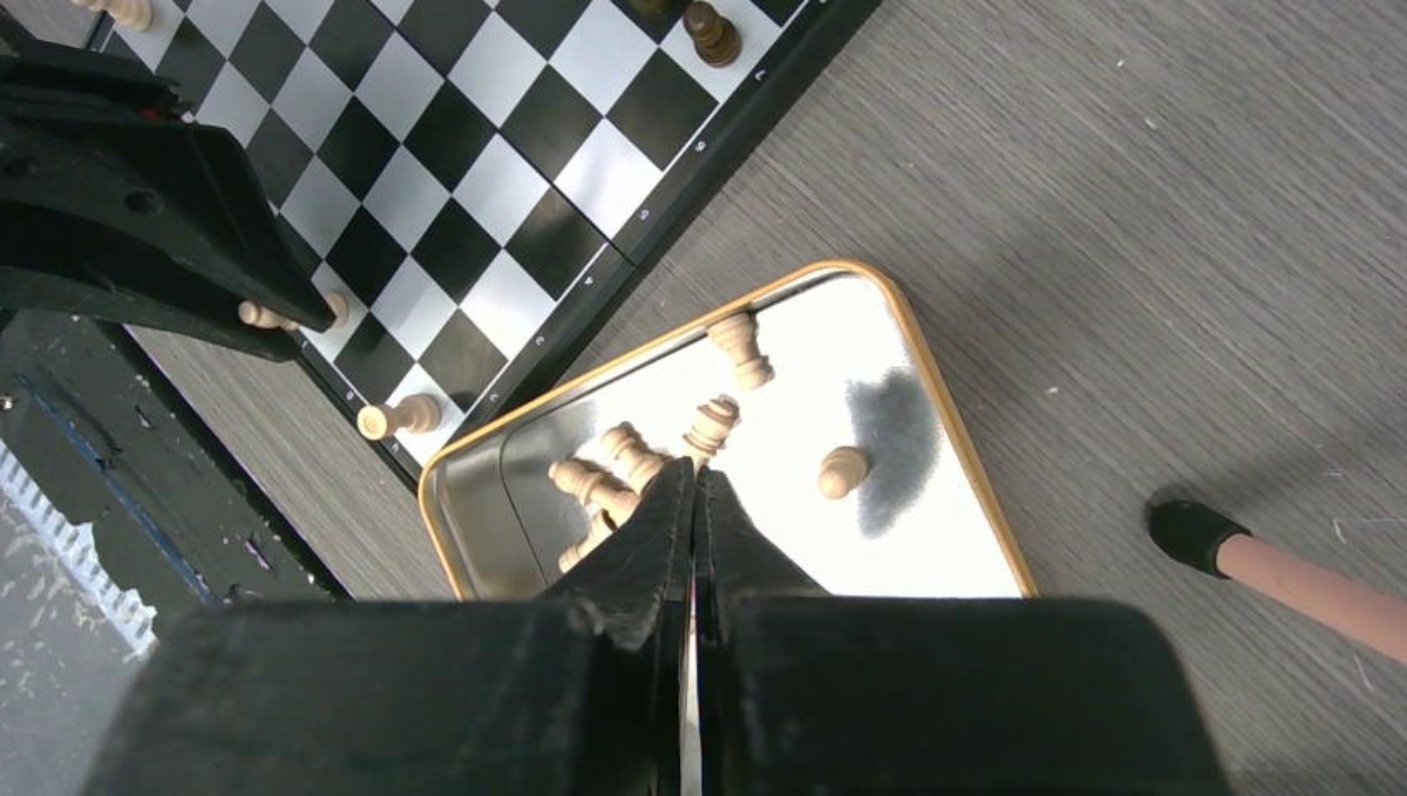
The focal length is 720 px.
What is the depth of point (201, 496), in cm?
36.9
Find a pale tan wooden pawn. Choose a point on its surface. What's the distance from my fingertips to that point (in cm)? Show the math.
Where the fingertips would meet: pixel (692, 481), depth: about 14.9 cm
Pale tan wooden pawn: pixel (412, 418), depth: about 29.0 cm
Ahead = object depth - fingertip depth = 29.0 - 14.9 = 14.1 cm
Right of the fingertips: about -11.7 cm
Down from the fingertips: about -0.9 cm
Straight-line distance = sqrt(ahead^2 + right^2 + down^2) = sqrt(14.1^2 + (-11.7)^2 + (-0.9)^2) = 18.3 cm
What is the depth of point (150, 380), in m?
0.37
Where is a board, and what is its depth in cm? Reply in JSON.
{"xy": [490, 141], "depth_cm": 28.0}
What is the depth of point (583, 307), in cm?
27.6
